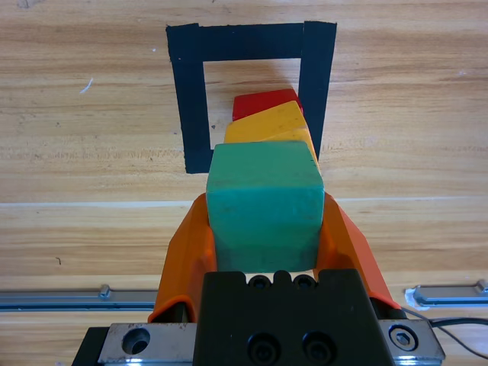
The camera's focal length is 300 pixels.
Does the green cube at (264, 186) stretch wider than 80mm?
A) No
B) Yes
A

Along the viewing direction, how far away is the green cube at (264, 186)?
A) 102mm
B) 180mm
A

